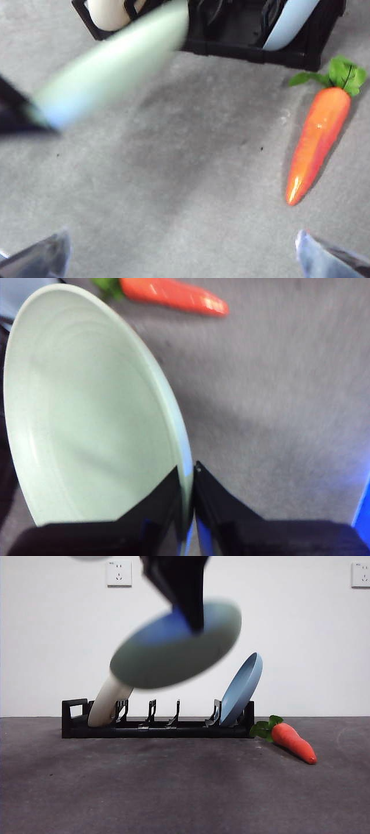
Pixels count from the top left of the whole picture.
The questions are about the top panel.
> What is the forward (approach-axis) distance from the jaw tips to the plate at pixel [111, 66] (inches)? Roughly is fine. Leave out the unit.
4
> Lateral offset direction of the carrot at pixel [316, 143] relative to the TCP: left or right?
right
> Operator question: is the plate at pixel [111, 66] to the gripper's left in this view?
yes
